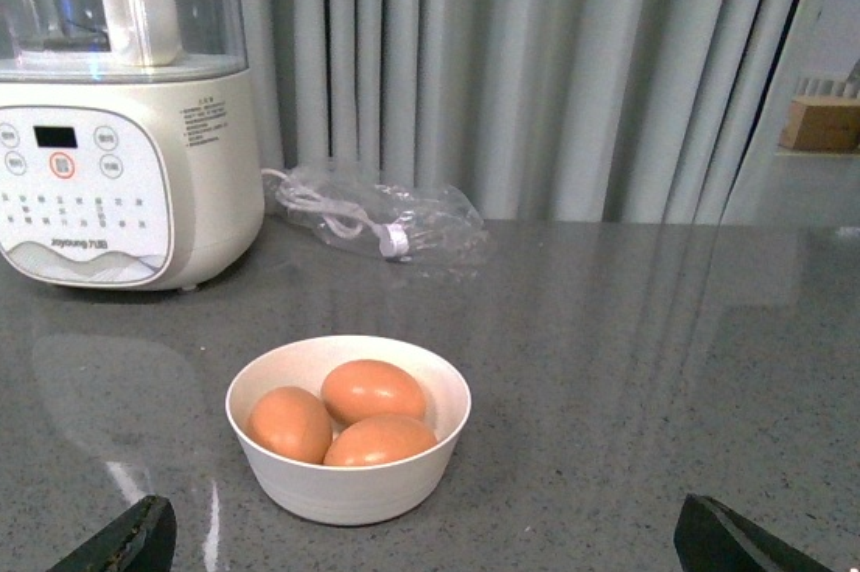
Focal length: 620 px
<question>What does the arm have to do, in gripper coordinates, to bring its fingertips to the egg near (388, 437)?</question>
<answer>0.002 m to the right, 0.093 m down, 0.149 m forward.</answer>
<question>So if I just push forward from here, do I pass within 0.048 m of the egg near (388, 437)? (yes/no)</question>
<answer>No.</answer>
